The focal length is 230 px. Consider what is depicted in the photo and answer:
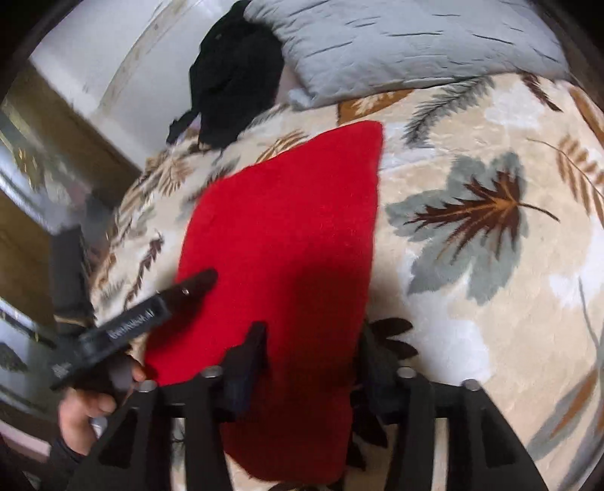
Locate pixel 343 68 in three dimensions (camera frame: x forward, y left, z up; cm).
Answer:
(23.3, -5.1, 27.5)

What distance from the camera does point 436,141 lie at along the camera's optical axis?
0.612 ft

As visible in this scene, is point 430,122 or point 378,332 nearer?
point 378,332

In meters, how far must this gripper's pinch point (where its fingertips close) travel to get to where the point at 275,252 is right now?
0.061

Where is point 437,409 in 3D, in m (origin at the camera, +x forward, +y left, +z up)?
(0.061, -0.047, -0.051)

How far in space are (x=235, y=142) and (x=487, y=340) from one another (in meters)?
0.497

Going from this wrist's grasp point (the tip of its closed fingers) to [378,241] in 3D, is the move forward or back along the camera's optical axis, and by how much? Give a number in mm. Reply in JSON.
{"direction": "forward", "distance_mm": 40}

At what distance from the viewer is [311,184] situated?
0.182 m

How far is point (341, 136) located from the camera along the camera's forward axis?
0.200m

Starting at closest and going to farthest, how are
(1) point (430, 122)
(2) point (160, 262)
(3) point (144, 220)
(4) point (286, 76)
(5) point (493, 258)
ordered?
(5) point (493, 258)
(1) point (430, 122)
(2) point (160, 262)
(4) point (286, 76)
(3) point (144, 220)

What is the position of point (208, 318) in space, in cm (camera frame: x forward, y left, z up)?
(16.5, 7.6, -4.0)

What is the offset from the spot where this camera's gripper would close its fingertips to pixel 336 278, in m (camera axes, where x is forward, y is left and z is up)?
(0.011, -0.017, 0.029)

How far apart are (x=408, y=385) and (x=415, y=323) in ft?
0.231

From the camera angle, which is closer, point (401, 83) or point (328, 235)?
point (328, 235)

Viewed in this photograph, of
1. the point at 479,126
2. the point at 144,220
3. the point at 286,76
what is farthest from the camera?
the point at 144,220

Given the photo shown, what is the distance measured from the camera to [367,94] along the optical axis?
26.3 centimetres

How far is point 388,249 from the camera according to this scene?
16.2 cm

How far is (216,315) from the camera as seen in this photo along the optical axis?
0.535ft

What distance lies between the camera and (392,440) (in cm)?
9.6

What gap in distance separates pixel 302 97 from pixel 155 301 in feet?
1.217

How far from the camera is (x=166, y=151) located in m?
0.606

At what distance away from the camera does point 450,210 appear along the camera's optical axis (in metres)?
0.153

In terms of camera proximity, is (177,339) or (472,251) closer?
(472,251)

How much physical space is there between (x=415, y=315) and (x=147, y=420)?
14.5 centimetres

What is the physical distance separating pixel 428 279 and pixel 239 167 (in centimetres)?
31.7

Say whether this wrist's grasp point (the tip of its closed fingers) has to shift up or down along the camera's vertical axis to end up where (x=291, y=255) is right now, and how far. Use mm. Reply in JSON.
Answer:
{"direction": "up", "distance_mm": 44}

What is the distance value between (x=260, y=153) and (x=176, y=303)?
0.274 meters
